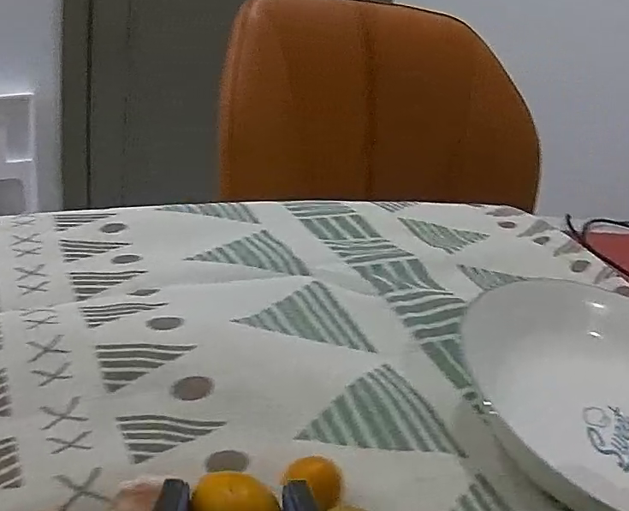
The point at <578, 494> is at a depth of twenty-three centimetres.
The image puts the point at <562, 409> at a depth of thirty-two centimetres.
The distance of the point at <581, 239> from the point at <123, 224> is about forty-one centimetres.
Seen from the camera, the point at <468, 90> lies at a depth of eighty-four centimetres.
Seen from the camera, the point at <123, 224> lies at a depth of forty-four centimetres.
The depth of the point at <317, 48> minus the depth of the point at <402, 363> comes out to forty centimetres.
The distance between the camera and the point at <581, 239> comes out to fifty-seven centimetres.
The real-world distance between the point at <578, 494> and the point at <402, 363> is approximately thirteen centimetres.
